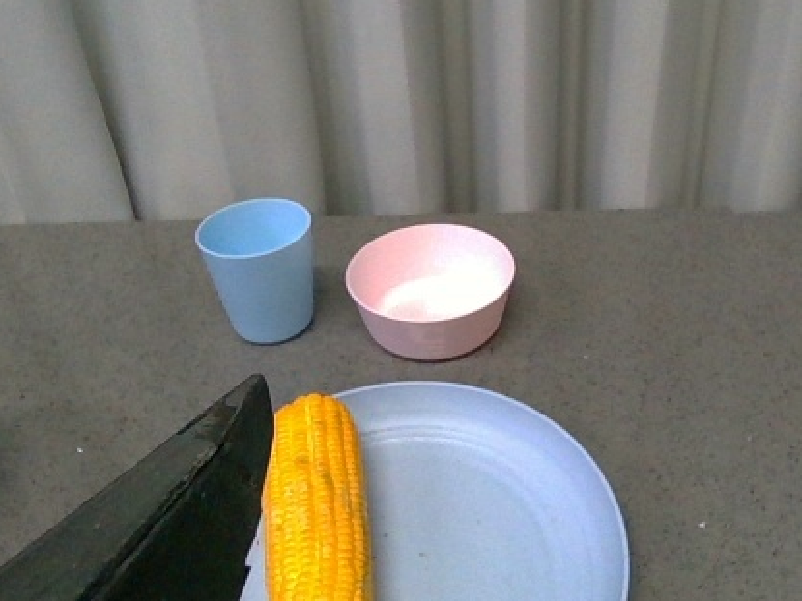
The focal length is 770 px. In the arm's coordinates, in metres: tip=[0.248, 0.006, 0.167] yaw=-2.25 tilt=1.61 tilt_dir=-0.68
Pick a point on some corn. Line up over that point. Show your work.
Corn: pixel (317, 532)
Where the gripper would land: below the picture
Error right in the picture ≈ -0.102 m
Error up in the picture ≈ 0.166 m
Picture right, in the arm's axes = (cos(yaw), sin(yaw)) = (cos(-2.25), sin(-2.25)) = (-0.628, -0.778)
Picture up, in the arm's axes = (-sin(yaw), cos(yaw)) = (0.778, -0.628)
Move = error right * picture right + error up * picture up = -0.102 * (-0.628, -0.778) + 0.166 * (0.778, -0.628) = (0.193, -0.025) m
New position = tip + move = (0.248, 0.006) + (0.193, -0.025) = (0.441, -0.019) m
Distance to move = sqrt(0.193^2 + (-0.025)^2) = 0.195 m
Lined up to begin with (within 0.02 m)? 0.195 >= 0.02, so no
